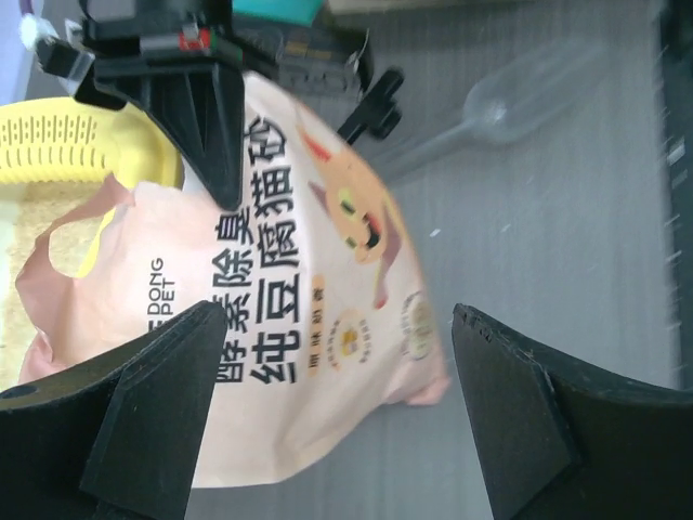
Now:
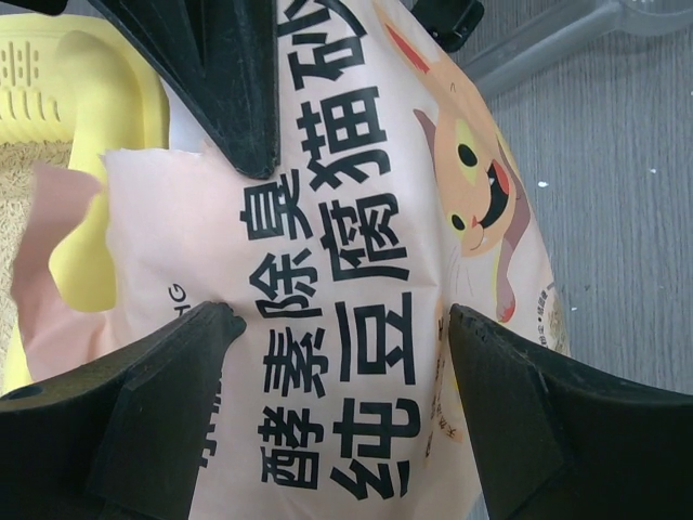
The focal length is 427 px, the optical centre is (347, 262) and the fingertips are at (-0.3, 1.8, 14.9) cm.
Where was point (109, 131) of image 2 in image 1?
[139, 176]
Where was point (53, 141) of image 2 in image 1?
[95, 181]
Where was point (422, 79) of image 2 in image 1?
[319, 165]
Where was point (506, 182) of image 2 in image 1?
[378, 224]
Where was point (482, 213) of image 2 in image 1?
[365, 240]
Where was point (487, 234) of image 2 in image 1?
[371, 253]
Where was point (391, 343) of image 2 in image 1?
[287, 301]
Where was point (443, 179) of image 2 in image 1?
[335, 218]
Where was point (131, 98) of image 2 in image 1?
[157, 158]
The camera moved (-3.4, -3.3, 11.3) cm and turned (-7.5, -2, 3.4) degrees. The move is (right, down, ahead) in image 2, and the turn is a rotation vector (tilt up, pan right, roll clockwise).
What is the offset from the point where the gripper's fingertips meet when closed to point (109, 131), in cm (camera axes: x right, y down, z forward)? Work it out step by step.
Same point in image 1: (139, 176)
Lens distortion: small
Corrected for the turn = (139, 176) rotated by (7.5, 2, -3.4) degrees = (144, 130)
Parallax in x = 144 - 109 = 35 px
Pixels from centre = 144 - 347 = -203 px
Depth = (focal length × move right - pixels from centre × move ahead) / parallax = (427 × (-3.4) - (-203) × 11.3) / 35 = (-1451.8 - (-2293.9)) / 35 = 842.1 / 35 = 24.1 cm
Right of the camera = (x - centre x) × depth / focal length = (109 - 347) × 24.1 / 427 = -13.4 cm
Down from the camera = (y - centre y) × depth / focal length = (131 - 262) × 24.1 / 427 = -7.4 cm
Offset = (right, down, depth) - fingertips = (-13.4, -7.4, 24.1) - (-0.3, 1.8, 14.9) = (-13.1, -9.2, 9.2) cm
Would closing now pinch that exact spot? no
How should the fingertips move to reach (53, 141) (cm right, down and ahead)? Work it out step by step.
Same point in image 1: (95, 181)
Lens distortion: small
Corrected for the turn = (95, 181) rotated by (7.5, 2, -3.4) degrees = (101, 139)
Parallax in x = 101 - 53 = 48 px
Pixels from centre = 101 - 347 = -246 px
Depth = (focal length × move right - pixels from centre × move ahead) / parallax = (427 × (-3.4) - (-246) × 11.3) / 48 = (-1451.8 - (-2779.8)) / 48 = 1328 / 48 = 27.7 cm
Right of the camera ≈ -19.4 cm
Down from the camera ≈ -8.0 cm
Offset = (right, down, depth) - fingertips = (-19.4, -8.0, 27.7) - (-0.3, 1.8, 14.9) = (-19.1, -9.8, 12.8) cm
Would closing now pinch that exact spot? no
